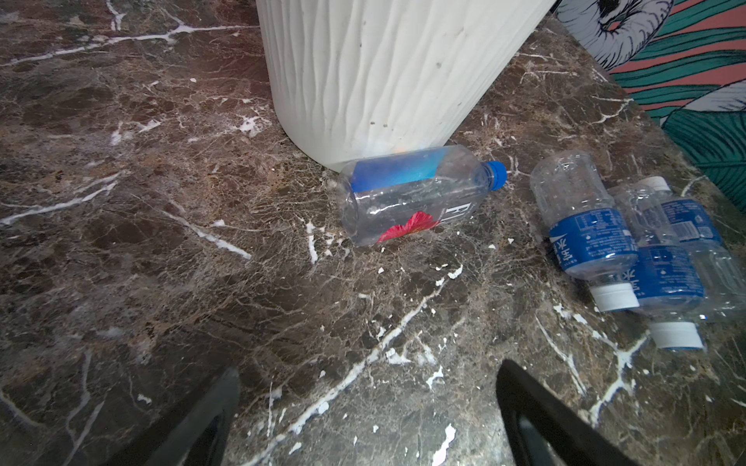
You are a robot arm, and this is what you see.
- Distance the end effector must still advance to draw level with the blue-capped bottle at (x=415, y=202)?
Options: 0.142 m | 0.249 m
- 0.142 m
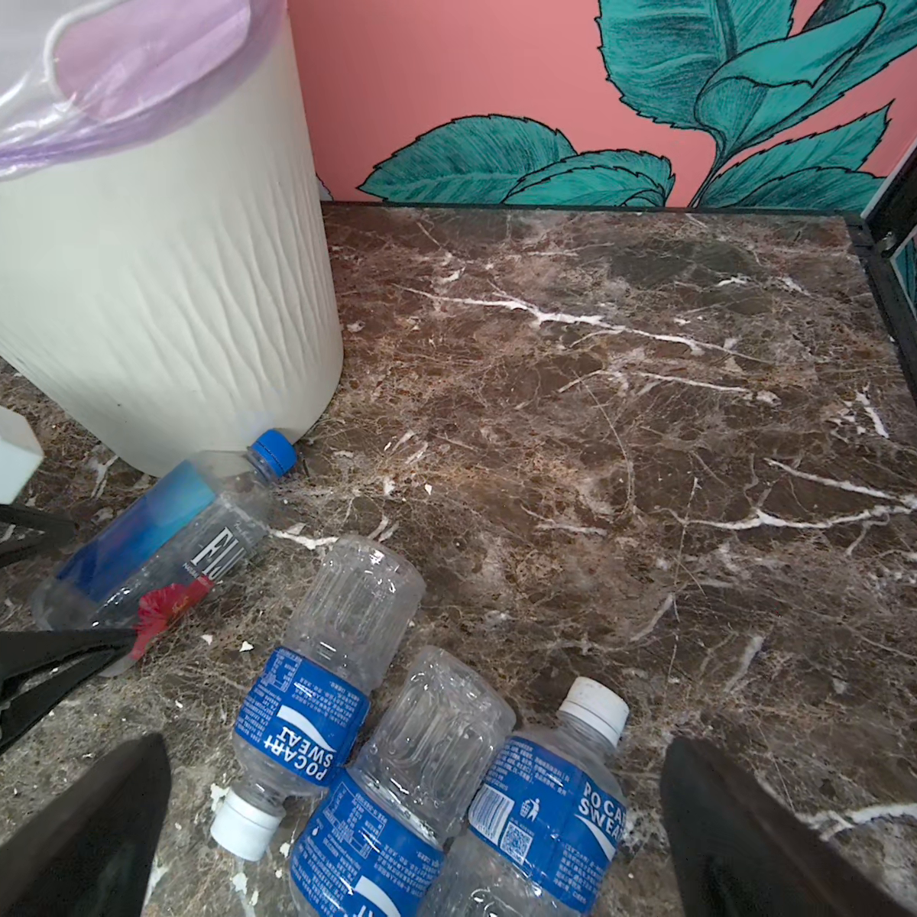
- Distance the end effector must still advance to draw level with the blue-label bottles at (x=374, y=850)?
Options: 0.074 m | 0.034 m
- 0.074 m
